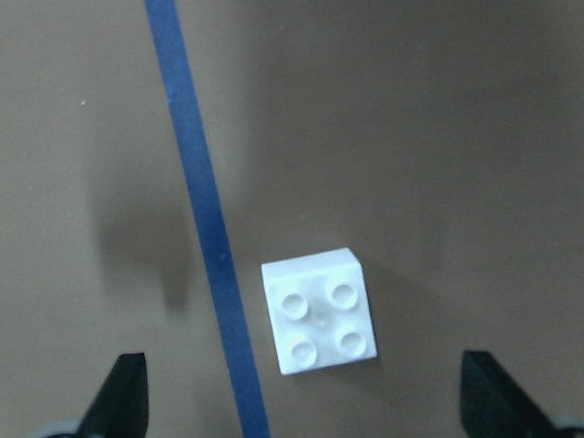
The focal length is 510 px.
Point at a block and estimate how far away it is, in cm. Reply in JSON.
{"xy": [316, 296], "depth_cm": 16.6}
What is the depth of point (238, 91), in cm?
17.4
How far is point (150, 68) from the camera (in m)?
0.173
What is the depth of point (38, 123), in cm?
17.5
